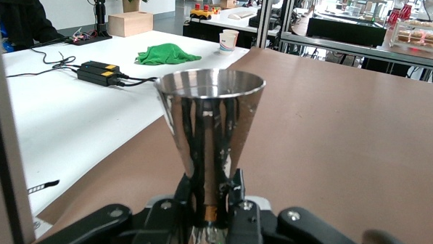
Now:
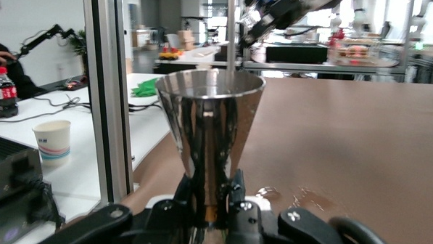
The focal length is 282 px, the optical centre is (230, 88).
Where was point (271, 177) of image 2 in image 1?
out of view
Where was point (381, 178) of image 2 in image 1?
out of view
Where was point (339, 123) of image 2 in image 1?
[373, 149]
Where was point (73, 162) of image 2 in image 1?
hidden
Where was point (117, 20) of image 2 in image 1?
out of view
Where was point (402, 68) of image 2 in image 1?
out of view
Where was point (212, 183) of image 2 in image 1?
moved
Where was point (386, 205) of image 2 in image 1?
out of view
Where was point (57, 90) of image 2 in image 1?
[63, 42]
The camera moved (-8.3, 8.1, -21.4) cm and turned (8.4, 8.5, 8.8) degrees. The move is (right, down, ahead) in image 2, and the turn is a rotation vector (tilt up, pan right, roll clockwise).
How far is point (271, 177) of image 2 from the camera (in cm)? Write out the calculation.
Match in image 1: out of view, so can't triangulate
Estimated depth ≈ 54.7 cm
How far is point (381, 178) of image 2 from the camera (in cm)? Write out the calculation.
Match in image 1: out of view, so can't triangulate
Estimated depth ≈ 55.0 cm
